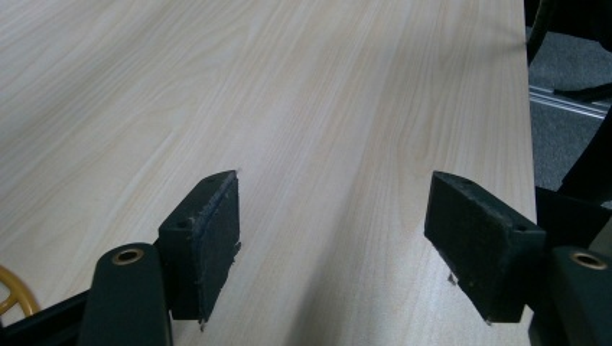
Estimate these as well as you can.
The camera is 16.0 cm above the table.
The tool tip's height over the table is 6.2 cm.
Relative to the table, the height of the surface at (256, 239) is 0.0 cm.
